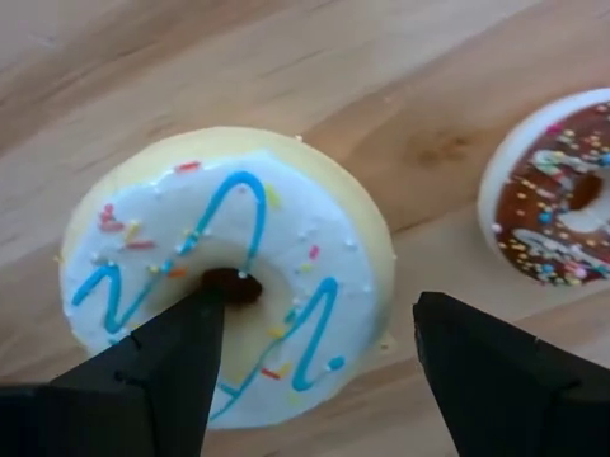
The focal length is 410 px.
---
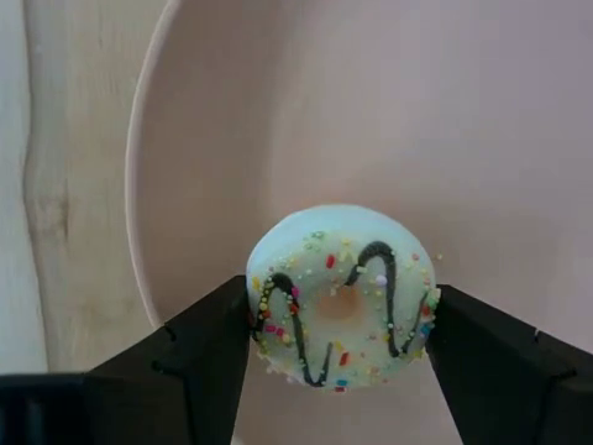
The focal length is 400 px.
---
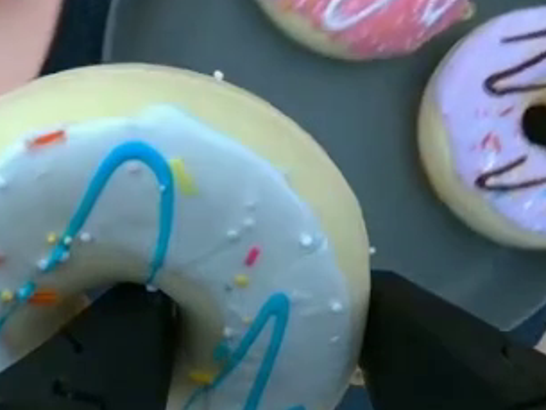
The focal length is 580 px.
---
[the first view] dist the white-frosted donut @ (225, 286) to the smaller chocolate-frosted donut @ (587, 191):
9.4 centimeters
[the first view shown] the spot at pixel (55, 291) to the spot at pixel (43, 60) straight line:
6.8 centimeters
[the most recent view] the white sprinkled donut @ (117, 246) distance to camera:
7.6 centimeters
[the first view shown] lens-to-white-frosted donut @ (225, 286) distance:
10.1 centimeters
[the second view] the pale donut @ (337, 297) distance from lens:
8.3 centimeters
